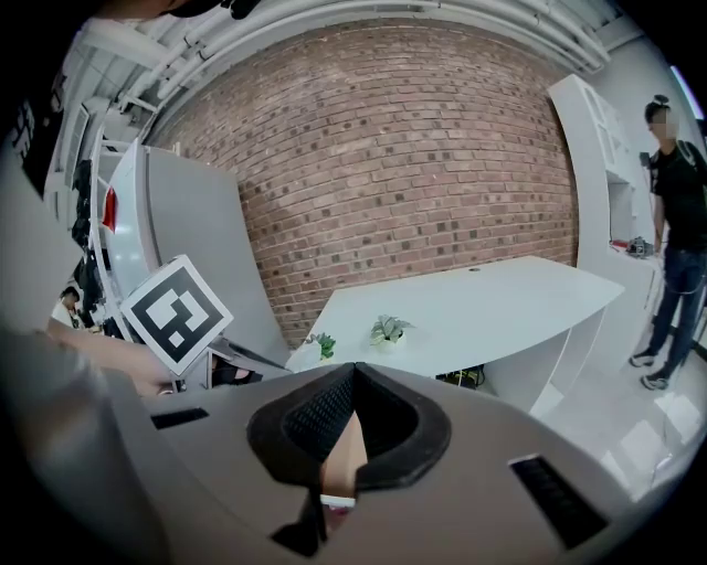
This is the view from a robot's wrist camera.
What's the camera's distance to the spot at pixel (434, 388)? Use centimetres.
It's 7.0 centimetres away.
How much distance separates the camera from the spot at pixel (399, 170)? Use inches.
Depth: 28.0 inches.
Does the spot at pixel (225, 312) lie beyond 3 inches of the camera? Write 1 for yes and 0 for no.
1
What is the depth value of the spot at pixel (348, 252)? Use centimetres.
I'd say 85.4 centimetres.
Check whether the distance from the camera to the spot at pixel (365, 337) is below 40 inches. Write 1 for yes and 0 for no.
1
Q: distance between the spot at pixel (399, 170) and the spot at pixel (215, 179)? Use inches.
~34.6 inches
